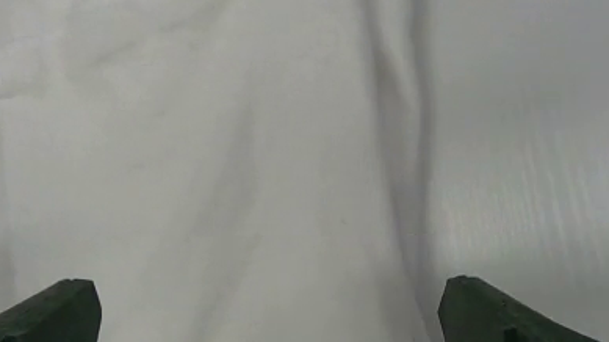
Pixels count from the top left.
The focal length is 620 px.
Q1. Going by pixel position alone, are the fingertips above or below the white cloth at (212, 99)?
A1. below

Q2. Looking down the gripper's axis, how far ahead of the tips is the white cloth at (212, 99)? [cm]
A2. ~16.3 cm

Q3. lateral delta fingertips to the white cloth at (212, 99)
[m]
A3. left: 0.034 m

